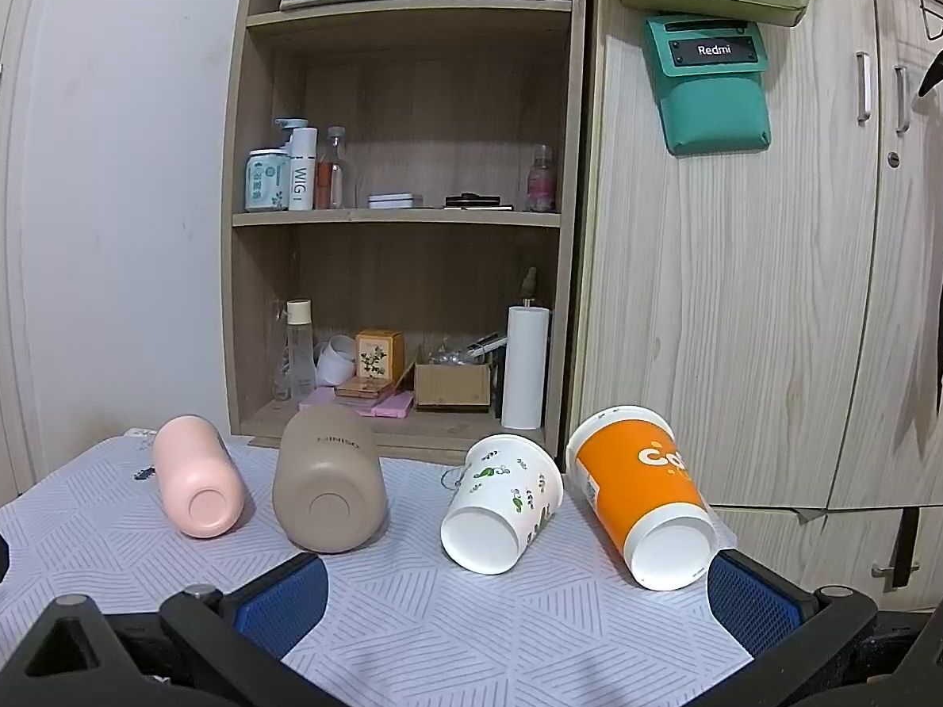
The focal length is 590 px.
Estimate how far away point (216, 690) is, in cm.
6.5
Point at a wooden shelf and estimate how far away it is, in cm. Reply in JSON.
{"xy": [404, 215], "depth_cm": 73.5}
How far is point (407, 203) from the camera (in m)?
0.841
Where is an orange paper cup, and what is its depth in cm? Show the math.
Position in the image: (638, 497)
Opposite edges: (598, 521), (690, 476)
Size in pixels = √((690 - 598)² + (521 - 476)²) = 102 px
Actual size ≈ 6.8 cm
Depth = focal length · actual size / size in pixels = 590 · 6.8 / 102 = 39.3 cm
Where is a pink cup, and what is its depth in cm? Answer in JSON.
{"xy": [197, 487], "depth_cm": 34.7}
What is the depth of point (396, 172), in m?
0.954
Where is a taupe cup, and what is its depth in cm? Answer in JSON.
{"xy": [328, 489], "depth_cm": 34.7}
